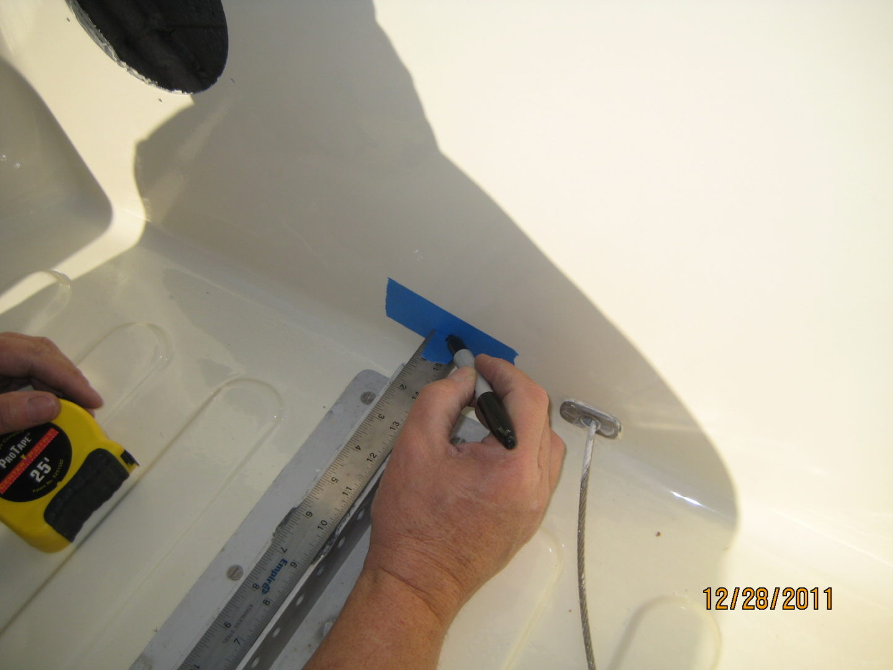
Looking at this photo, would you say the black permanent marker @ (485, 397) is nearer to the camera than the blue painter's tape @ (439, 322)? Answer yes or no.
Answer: yes
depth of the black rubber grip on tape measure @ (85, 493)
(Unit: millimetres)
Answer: 433
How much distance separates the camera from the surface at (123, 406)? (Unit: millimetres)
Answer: 494
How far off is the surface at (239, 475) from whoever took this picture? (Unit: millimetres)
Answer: 471
